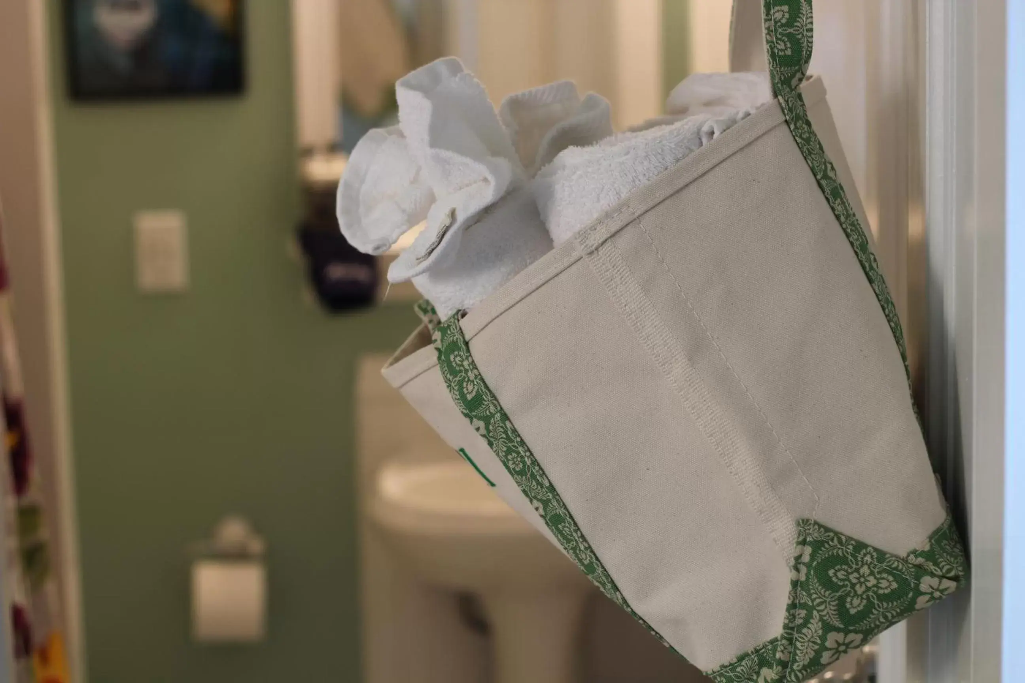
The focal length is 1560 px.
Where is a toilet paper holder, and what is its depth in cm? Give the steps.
Position in the image: (229, 585)
Edge pixels: (227, 643), (232, 515)
Apparent size = √((232 - 227)² + (643 - 515)²) = 128 px
Actual size ≈ 18.0 cm
Distance = focal length · actual size / apparent size = 1560 · 18.0 / 128 = 219.4 cm
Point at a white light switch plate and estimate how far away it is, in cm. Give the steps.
Position in the image: (161, 251)
Edge pixels: (158, 211), (163, 292)
Apparent size = √((163 - 158)² + (292 - 211)²) = 81 px
Actual size ≈ 11.4 cm
Distance = focal length · actual size / apparent size = 1560 · 11.4 / 81 = 219.6 cm
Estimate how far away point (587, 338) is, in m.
0.777
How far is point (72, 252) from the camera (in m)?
2.190
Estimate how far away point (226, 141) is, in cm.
217.3
